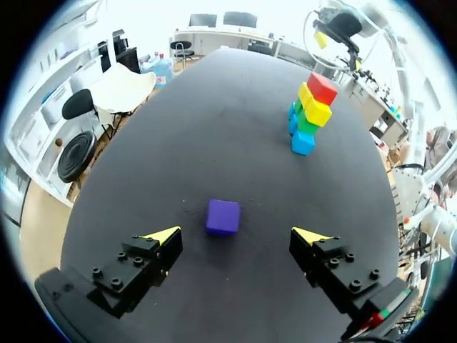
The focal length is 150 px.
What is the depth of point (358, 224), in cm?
18.7
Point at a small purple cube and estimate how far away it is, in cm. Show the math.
Position in the image: (223, 221)
Edges: (208, 216), (238, 219)
Span in pixels = √((238 − 208)² + (219 − 216)²) = 30 px
True span ≈ 3.0 cm
Distance = focal length × true span / span in pixels = 150 × 3.0 / 30 = 15.0 cm
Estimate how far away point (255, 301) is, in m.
0.125
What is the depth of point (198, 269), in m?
0.138
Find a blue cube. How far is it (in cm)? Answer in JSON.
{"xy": [303, 144], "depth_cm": 22.6}
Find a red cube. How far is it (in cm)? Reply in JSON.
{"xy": [323, 91], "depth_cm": 17.0}
